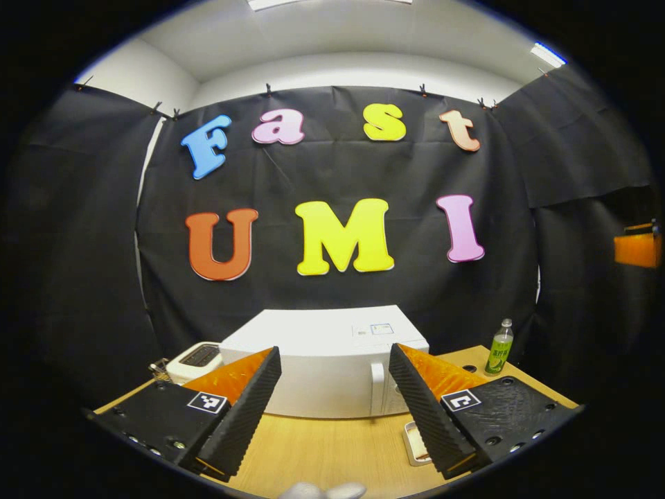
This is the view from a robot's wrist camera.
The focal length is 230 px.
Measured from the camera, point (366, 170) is 77 cm away.
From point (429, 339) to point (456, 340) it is 12 cm.
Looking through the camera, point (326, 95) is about 78 cm away.
